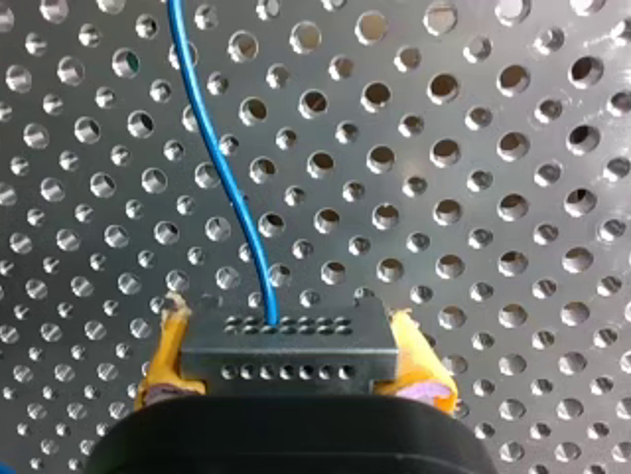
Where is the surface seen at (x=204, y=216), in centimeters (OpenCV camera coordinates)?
(-4.0, -0.7, 21.2)

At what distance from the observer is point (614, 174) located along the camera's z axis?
0.192m

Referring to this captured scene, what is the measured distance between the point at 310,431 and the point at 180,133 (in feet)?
0.477

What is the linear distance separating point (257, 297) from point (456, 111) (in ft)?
0.317

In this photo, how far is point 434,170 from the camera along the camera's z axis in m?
0.196

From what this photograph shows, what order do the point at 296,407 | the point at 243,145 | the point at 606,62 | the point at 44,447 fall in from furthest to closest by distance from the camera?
the point at 44,447 → the point at 243,145 → the point at 606,62 → the point at 296,407

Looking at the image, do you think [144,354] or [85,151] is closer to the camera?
[85,151]

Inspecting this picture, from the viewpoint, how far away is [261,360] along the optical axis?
0.113m

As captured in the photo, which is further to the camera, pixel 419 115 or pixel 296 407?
pixel 419 115

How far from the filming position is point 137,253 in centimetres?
22.1

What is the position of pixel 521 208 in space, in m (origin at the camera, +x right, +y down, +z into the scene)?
(0.068, -0.009, 0.201)

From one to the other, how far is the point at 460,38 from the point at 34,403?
22.7cm

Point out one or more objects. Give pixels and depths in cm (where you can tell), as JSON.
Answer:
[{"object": "counter", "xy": [497, 198], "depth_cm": 19.7}, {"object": "connector", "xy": [288, 346], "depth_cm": 11.3}, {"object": "thin blue cable", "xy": [210, 149]}]

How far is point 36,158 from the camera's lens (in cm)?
21.1

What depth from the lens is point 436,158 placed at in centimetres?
19.8

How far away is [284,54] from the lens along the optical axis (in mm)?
188

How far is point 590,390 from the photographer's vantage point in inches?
8.68

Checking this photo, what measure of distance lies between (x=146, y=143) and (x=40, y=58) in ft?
0.146
